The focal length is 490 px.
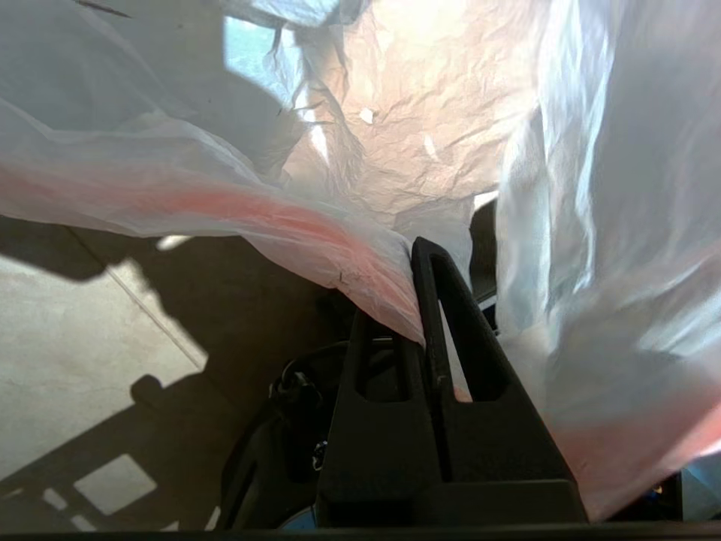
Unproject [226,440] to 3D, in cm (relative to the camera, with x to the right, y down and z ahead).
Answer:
(-16.2, 20.5, 58.6)

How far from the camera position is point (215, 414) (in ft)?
1.853

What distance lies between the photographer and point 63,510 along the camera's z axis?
1.845 ft

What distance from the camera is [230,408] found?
567 millimetres

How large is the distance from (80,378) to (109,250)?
0.147 metres

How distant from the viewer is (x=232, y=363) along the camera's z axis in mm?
540

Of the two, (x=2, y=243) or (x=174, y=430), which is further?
(x=174, y=430)

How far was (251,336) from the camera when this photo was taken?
1.743ft

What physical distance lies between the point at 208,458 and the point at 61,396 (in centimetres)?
18.4

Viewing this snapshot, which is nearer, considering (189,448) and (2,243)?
(2,243)

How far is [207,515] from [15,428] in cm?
26.2

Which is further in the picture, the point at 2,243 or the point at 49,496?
the point at 49,496

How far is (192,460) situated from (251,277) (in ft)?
0.832

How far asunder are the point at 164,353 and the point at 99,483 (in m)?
0.194

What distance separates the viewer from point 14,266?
424 millimetres

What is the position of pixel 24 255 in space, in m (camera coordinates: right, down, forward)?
(-0.292, -0.013, 0.423)

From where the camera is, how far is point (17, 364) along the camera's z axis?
0.465 metres

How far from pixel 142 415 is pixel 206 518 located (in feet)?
0.654

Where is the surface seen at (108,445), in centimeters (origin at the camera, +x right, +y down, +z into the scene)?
(-28.1, 19.5, 54.0)

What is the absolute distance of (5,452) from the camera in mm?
506

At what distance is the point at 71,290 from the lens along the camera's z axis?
0.449 meters
